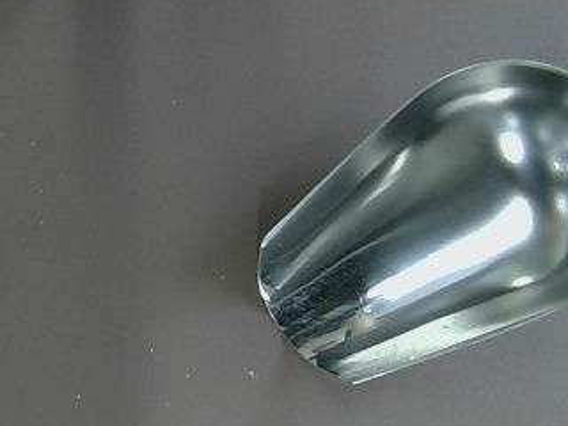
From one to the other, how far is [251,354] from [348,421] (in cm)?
5.0

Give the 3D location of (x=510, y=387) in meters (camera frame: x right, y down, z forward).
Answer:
(0.095, 0.074, 0.351)

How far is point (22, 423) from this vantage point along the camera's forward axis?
338 millimetres

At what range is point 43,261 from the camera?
0.343 metres

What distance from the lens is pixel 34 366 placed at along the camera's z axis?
34.0 cm

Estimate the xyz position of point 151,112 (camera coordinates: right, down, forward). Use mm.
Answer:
(-56, -43, 351)

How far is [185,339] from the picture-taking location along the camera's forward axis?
13.57 inches

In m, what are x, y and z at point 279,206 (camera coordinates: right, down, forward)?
(-0.002, -0.003, 0.351)

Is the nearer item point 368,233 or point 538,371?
point 368,233

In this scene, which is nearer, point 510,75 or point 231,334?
point 510,75

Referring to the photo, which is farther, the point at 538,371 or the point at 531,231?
the point at 538,371

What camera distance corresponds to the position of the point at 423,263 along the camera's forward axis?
32.8 centimetres

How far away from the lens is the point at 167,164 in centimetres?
35.0

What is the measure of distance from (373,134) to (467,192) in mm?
43

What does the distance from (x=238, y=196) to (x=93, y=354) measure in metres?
0.092

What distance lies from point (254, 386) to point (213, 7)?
161mm

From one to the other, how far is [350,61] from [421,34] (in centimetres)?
3.1

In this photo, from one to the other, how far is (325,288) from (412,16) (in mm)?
121

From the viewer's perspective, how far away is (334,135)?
0.355 metres

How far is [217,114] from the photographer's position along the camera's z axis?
35.2 cm

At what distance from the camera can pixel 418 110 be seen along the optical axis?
32.3 cm
